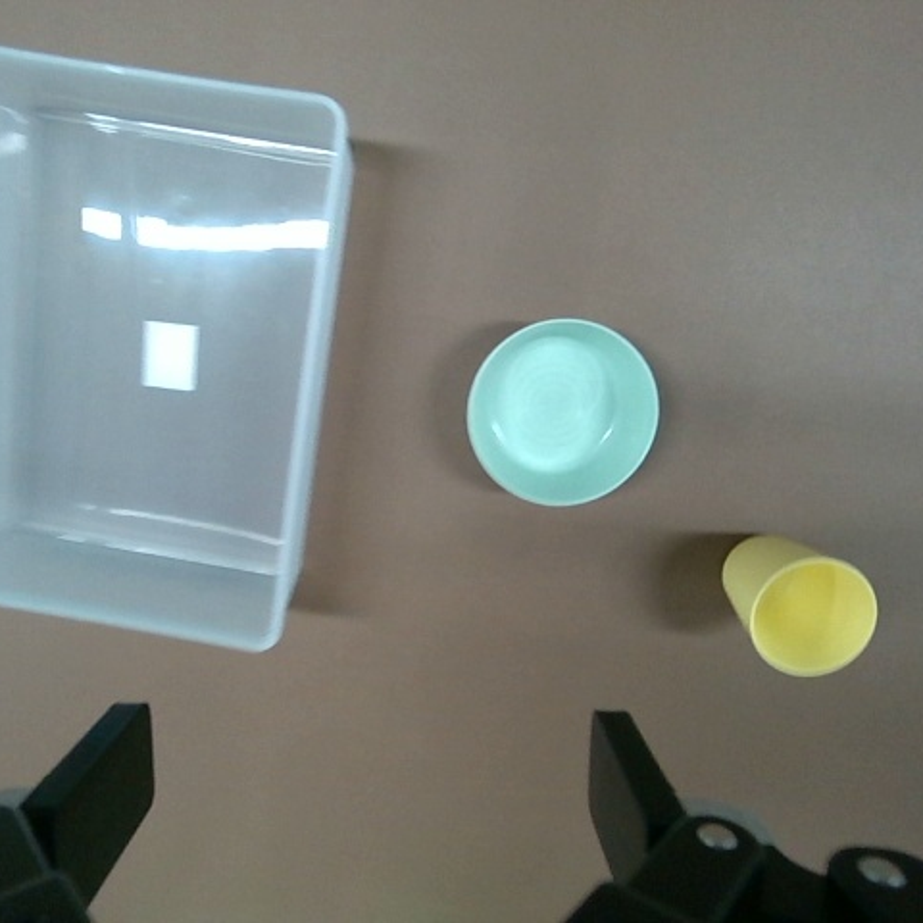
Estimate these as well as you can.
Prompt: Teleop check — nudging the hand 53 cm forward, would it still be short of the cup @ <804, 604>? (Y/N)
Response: N

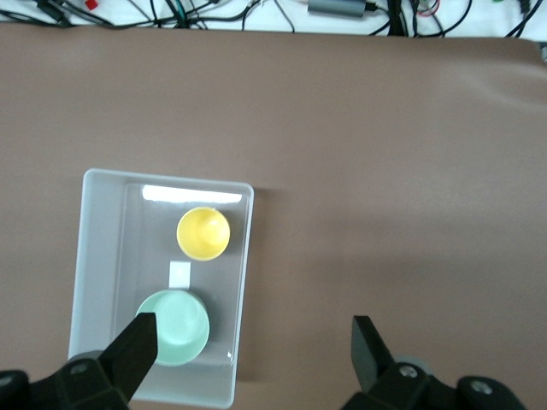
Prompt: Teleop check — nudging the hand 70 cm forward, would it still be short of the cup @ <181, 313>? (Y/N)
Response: N

